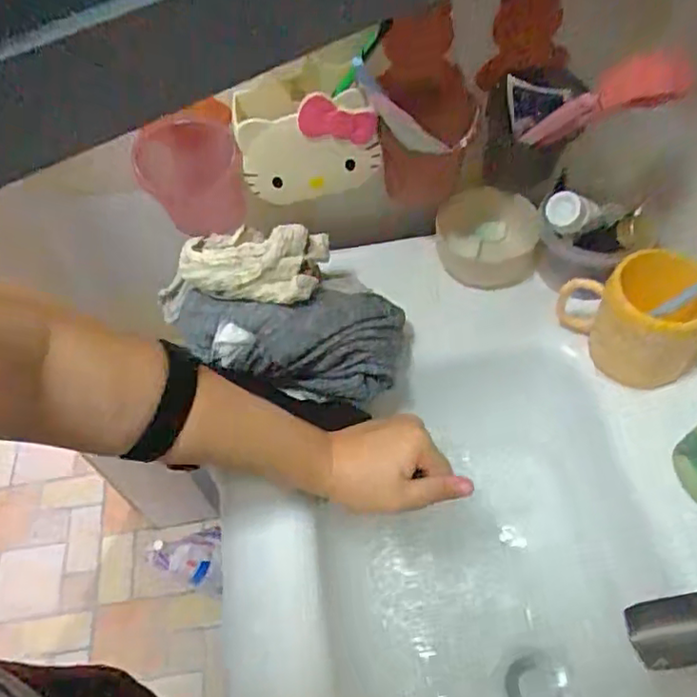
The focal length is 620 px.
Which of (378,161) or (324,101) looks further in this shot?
(378,161)

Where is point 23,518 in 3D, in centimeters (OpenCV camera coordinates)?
(-74.6, 39.0, 141.5)

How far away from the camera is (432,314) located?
0.67 m

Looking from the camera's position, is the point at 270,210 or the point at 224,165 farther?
the point at 270,210

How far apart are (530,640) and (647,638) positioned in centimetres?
21.4

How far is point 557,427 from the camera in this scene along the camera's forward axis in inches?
24.40

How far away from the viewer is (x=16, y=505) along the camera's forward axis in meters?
1.43

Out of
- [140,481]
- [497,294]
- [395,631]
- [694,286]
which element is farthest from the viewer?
[140,481]

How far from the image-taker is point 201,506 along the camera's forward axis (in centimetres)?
137.1

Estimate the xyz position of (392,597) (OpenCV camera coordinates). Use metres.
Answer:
(0.042, 0.234, 0.579)

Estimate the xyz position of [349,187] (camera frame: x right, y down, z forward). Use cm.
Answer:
(0.1, -15.7, 60.1)

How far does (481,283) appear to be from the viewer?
2.168ft

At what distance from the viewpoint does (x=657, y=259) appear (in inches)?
20.42

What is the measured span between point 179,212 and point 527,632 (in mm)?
524

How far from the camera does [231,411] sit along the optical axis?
0.41 m

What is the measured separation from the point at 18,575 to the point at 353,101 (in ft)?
4.31

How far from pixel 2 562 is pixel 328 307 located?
123.1cm

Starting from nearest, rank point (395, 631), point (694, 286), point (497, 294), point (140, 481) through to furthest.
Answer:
point (694, 286)
point (395, 631)
point (497, 294)
point (140, 481)

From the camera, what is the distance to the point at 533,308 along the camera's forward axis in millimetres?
643

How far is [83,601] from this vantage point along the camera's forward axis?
1.33 meters

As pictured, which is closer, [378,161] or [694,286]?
[694,286]

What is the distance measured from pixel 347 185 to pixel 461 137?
11.6 centimetres

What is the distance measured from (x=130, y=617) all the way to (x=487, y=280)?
3.572 ft
